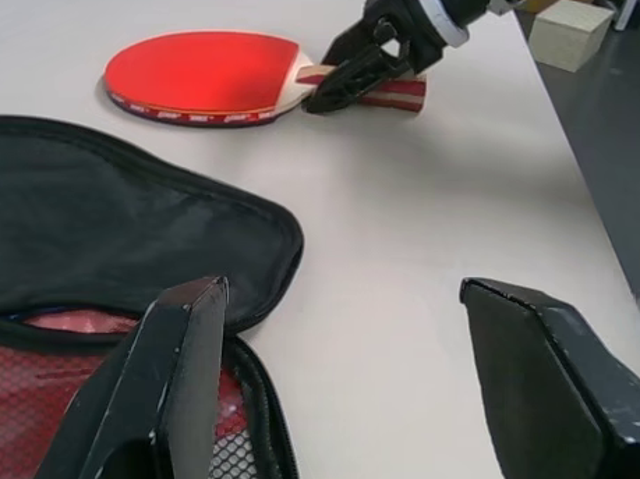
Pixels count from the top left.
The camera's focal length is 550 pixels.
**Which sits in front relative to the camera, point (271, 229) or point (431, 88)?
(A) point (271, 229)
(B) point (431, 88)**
(A)

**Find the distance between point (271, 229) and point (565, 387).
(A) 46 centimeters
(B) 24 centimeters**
(B)

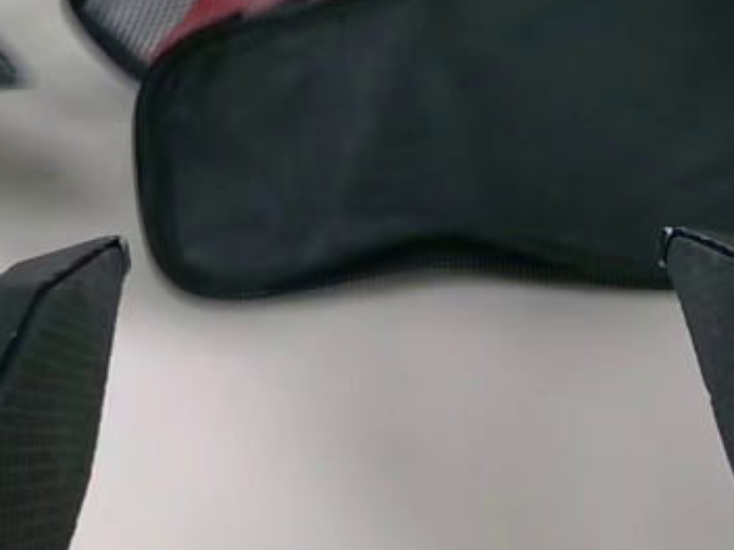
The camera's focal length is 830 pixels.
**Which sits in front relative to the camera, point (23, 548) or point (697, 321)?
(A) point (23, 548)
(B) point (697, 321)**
(A)

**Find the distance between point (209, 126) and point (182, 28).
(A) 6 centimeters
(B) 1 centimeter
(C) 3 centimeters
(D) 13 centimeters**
(A)

